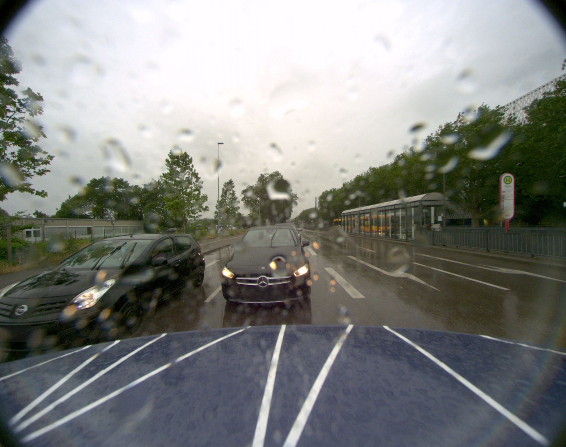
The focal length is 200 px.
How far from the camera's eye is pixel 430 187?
39.1 metres

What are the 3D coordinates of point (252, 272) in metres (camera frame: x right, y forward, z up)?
(-0.57, 3.55, -0.84)

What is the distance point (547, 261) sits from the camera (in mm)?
6517

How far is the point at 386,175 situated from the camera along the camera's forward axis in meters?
51.6

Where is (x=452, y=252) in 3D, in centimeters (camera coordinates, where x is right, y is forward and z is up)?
(777, 919, -126)

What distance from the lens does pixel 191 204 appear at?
59.8ft

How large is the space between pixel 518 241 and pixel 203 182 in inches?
824

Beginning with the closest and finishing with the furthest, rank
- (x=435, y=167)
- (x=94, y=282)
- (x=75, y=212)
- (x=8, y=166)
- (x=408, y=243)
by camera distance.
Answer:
1. (x=94, y=282)
2. (x=8, y=166)
3. (x=408, y=243)
4. (x=435, y=167)
5. (x=75, y=212)

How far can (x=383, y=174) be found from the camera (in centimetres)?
4299

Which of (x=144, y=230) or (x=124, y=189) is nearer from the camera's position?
(x=144, y=230)

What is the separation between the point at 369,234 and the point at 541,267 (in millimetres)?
13301

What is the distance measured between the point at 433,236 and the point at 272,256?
430 inches

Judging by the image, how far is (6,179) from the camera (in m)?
6.93

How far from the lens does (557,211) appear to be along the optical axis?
35209 millimetres

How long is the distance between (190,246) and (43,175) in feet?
26.0

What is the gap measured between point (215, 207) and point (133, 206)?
41153mm

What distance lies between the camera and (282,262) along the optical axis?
13.0 feet

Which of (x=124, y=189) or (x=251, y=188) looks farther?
(x=124, y=189)

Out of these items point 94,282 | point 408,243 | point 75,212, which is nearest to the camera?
point 94,282

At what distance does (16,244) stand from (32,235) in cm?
2584

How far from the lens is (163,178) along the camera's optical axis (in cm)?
1824

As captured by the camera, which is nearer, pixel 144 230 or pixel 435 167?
pixel 435 167

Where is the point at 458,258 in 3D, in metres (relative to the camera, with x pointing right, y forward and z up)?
(7.36, 8.40, -1.37)
